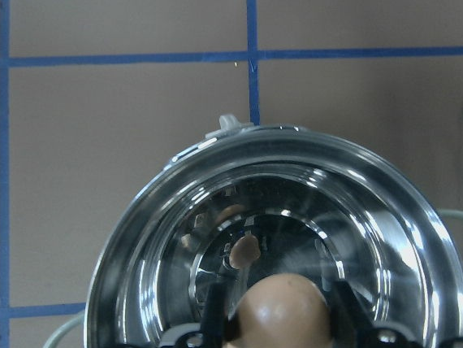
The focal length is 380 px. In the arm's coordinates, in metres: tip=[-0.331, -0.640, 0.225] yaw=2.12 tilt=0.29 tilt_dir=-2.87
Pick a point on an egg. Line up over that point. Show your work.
Egg: pixel (278, 324)
Spot straight below the gripper: (278, 305)
Gap right in the image ≈ -0.002 m
Gap up in the image ≈ -0.005 m
Image right, in the arm's axes = (cos(yaw), sin(yaw)) = (cos(2.12), sin(2.12)) = (-0.522, 0.853)
Image up, in the arm's axes = (-sin(yaw), cos(yaw)) = (-0.853, -0.522)
Move = gap right × image right + gap up × image up = -0.002 × (-0.522, 0.853) + (-0.005) × (-0.853, -0.522) = (0.005, 0.001) m
Target = tip + move = (-0.331, -0.640) + (0.005, 0.001) = (-0.326, -0.639) m
Length of the move = √(0.005² + 0.001²) = 0.005 m
Lined up already (within 0.02 m)? 0.005 < 0.02, so yes
